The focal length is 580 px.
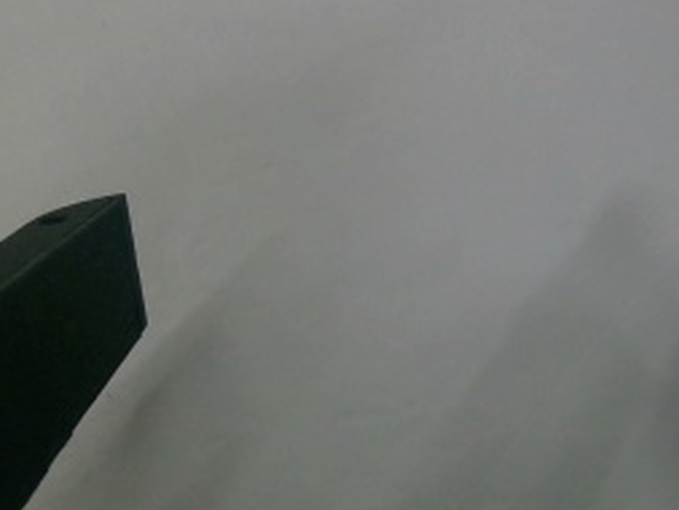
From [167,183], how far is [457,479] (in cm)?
8.4

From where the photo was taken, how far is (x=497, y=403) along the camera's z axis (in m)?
0.10

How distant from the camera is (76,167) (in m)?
0.13

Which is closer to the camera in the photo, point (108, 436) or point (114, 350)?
point (114, 350)

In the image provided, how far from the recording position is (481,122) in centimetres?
12.9

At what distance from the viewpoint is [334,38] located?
14.2 cm

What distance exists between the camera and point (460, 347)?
11.0 cm

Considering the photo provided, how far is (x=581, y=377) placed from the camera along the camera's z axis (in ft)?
0.34

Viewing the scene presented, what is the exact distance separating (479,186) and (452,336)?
34 millimetres

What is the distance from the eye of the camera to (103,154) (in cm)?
13.3

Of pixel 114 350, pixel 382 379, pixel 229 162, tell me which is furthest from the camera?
pixel 229 162

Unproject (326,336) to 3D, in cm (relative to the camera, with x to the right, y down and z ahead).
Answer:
(-0.2, 1.6, 11.3)

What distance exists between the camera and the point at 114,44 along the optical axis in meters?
0.15

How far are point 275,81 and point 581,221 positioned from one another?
7.7 centimetres

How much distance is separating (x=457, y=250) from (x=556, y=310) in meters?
0.02

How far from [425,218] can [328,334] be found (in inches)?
1.23

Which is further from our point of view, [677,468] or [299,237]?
[299,237]

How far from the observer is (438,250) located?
118mm

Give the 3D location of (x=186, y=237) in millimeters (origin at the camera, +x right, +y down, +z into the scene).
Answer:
(-31, -4, 123)

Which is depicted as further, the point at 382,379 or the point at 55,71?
the point at 55,71

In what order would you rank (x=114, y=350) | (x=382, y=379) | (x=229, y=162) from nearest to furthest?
(x=114, y=350)
(x=382, y=379)
(x=229, y=162)

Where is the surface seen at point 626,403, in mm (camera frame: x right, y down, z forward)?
(52, 27, 103)
